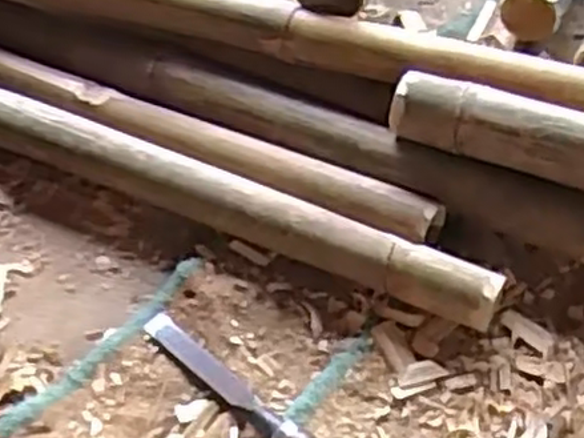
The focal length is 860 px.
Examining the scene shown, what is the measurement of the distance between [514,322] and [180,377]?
236mm

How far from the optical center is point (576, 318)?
0.599 m

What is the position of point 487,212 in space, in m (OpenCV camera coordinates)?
(0.148, -0.005, 0.633)

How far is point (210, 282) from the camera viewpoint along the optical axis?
64.4cm

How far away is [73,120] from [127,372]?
209mm

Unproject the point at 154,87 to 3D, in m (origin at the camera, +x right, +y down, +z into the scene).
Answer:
(-0.108, -0.107, 0.729)

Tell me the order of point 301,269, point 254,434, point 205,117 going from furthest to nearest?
point 205,117
point 301,269
point 254,434

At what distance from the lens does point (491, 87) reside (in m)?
0.614

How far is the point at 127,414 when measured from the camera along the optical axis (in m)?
0.604

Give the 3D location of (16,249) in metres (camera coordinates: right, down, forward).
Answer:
(-0.203, 0.023, 0.696)

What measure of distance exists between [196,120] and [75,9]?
0.144m

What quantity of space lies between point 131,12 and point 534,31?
0.346 metres

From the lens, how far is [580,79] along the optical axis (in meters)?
0.614

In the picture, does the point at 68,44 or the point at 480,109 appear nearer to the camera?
the point at 480,109

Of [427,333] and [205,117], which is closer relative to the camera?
[427,333]

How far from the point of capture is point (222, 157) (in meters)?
0.679

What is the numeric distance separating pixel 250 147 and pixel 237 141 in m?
0.013

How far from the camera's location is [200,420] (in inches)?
23.18

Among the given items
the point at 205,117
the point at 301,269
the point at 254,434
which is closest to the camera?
the point at 254,434

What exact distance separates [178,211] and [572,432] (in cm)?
33.3

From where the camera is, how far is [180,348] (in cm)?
62.4

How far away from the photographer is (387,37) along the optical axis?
0.670 meters

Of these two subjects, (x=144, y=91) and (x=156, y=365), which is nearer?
(x=156, y=365)
